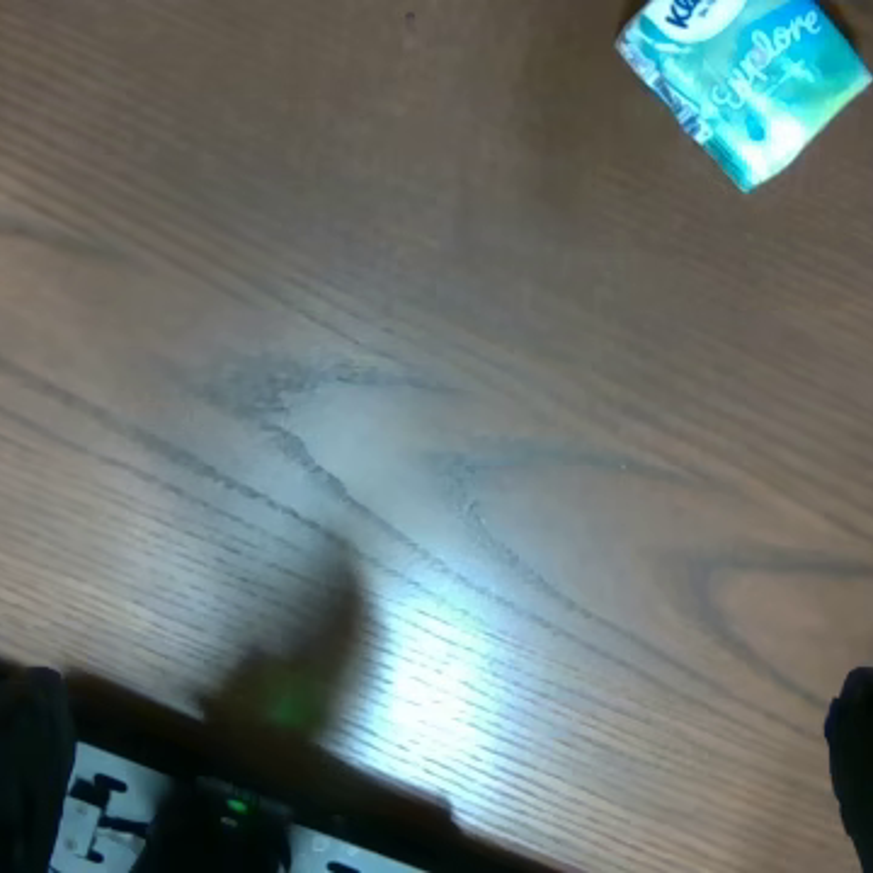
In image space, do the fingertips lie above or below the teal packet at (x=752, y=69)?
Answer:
Below
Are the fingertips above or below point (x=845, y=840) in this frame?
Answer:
Above
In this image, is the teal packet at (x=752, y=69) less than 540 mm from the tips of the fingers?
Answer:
Yes
